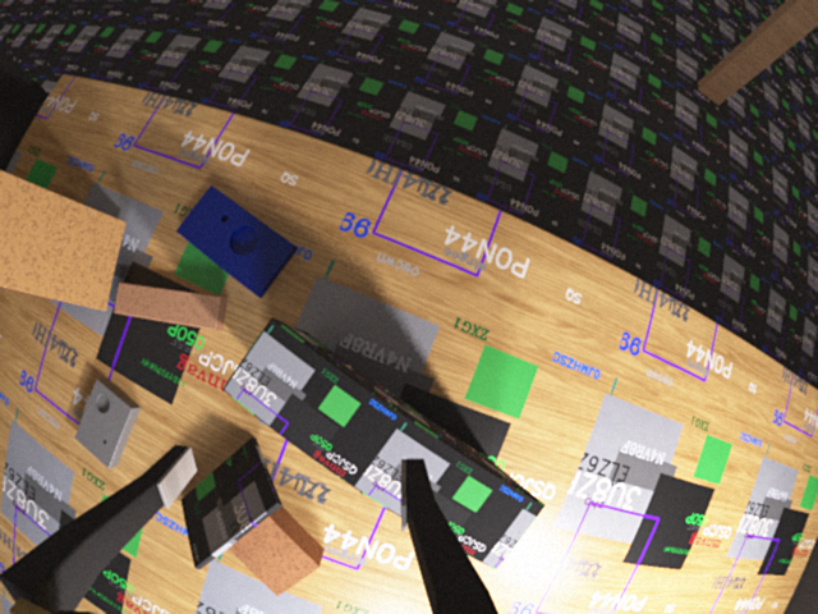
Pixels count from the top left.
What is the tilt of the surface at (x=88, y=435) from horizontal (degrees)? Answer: 0
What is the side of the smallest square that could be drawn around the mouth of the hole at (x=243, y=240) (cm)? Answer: 2.5
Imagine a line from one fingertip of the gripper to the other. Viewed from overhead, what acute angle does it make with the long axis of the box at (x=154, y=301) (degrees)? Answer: 7
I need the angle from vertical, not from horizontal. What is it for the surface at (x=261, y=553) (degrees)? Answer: 90
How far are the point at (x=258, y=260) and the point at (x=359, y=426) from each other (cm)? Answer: 17.8
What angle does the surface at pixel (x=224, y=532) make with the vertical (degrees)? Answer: 43
